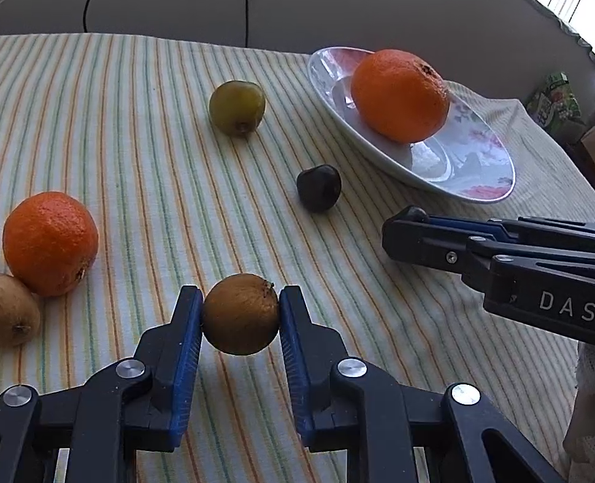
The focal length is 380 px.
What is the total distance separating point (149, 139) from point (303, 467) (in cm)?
17.5

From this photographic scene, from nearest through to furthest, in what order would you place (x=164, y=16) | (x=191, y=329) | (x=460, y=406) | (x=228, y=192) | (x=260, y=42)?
(x=460, y=406) < (x=191, y=329) < (x=228, y=192) < (x=164, y=16) < (x=260, y=42)

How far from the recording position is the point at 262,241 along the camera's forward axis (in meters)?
0.175

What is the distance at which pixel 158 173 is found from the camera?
0.176 m

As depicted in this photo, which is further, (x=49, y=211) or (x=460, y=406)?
(x=49, y=211)

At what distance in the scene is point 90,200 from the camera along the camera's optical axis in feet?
0.504

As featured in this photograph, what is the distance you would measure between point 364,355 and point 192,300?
8.0cm

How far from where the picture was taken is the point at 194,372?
0.303 ft

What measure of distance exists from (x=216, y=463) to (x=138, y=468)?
0.084 ft

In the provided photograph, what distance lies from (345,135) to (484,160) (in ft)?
0.387

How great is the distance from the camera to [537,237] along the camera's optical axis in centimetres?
16.0

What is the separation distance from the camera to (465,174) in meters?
0.264

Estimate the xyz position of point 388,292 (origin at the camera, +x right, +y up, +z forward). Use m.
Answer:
(0.045, -0.025, 0.180)

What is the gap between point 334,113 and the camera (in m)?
0.204

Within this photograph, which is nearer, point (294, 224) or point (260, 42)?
point (294, 224)

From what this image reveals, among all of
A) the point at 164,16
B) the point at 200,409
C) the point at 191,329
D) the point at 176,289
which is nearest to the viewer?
the point at 191,329

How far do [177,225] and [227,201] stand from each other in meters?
0.030

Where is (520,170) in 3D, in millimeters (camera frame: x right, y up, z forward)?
(241, 68, 348)

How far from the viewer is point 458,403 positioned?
7.1 cm

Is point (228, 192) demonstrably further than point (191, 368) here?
Yes

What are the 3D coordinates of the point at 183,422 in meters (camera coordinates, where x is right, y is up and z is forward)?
(-0.024, -0.041, 0.074)

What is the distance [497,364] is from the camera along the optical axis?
0.174 metres

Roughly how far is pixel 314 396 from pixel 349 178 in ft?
0.561
